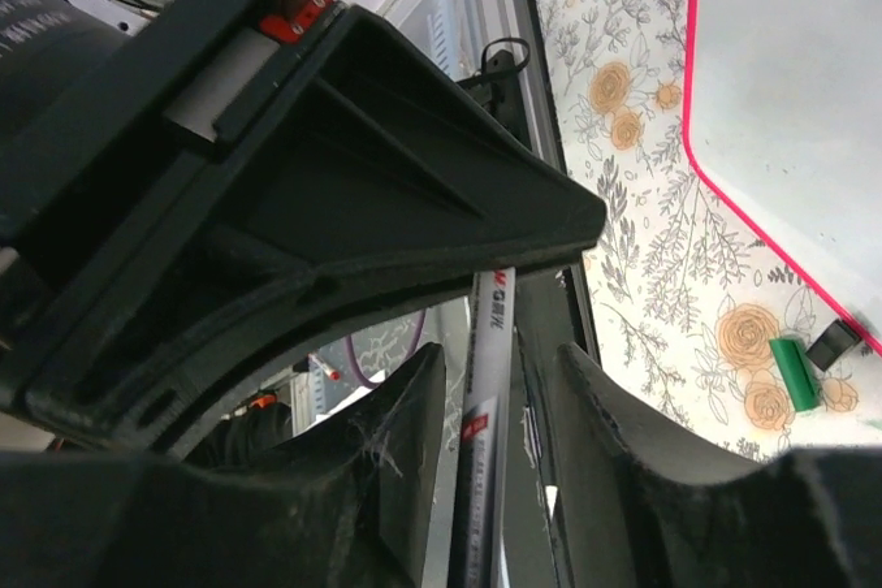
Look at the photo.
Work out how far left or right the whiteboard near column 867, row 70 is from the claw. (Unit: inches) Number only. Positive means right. 5.0
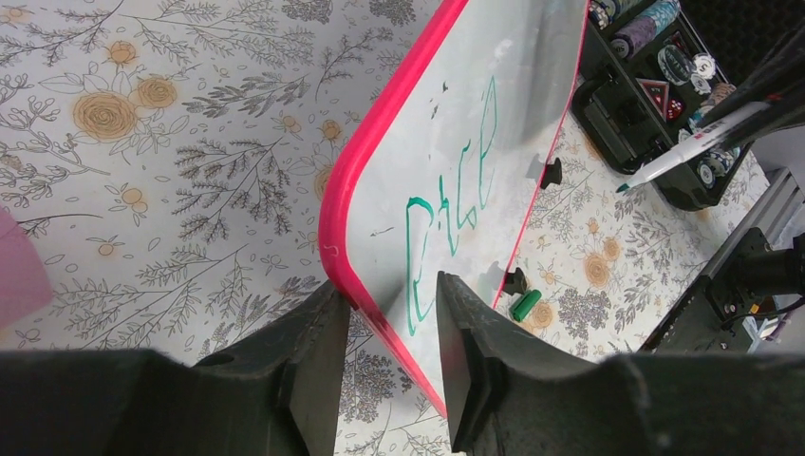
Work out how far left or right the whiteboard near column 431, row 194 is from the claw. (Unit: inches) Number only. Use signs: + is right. 0.5
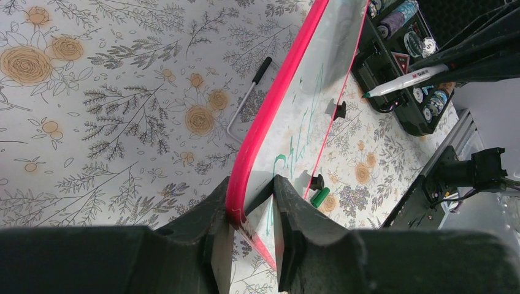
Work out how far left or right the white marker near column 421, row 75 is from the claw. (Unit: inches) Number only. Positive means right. 5.4
